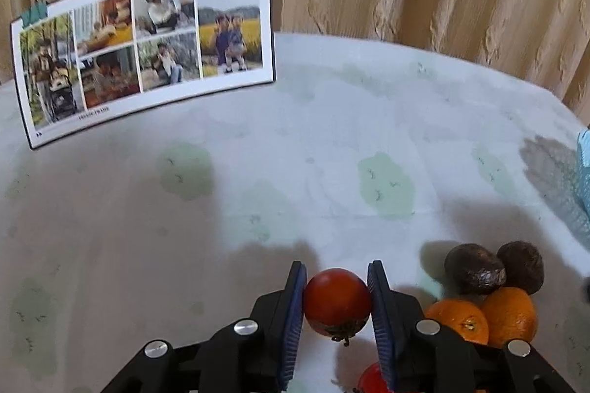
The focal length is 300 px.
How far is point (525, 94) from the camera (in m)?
0.455
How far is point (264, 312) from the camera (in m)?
0.084
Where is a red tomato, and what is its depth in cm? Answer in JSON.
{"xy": [337, 301], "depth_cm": 10.1}
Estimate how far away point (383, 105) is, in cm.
31.2
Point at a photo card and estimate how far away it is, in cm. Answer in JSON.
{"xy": [143, 51], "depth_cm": 22.4}
